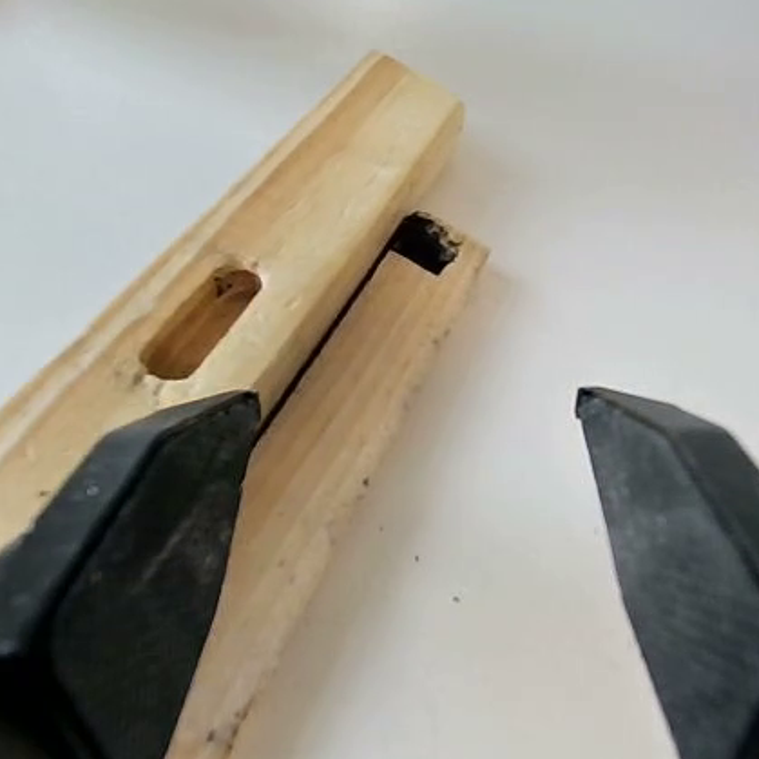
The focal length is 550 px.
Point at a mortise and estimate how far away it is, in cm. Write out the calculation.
Pixel: (192, 330)
Edge pixels: (156, 376), (242, 270)
Size in the image = sqrt((242 - 156)^2 + (376 - 270)^2) = 136 px
True size ≈ 3.0 cm
Depth = focal length * true size / size in the image = 550 * 3.0 / 136 = 12.1 cm
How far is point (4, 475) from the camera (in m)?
0.093
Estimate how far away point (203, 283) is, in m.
0.119
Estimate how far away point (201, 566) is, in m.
0.078
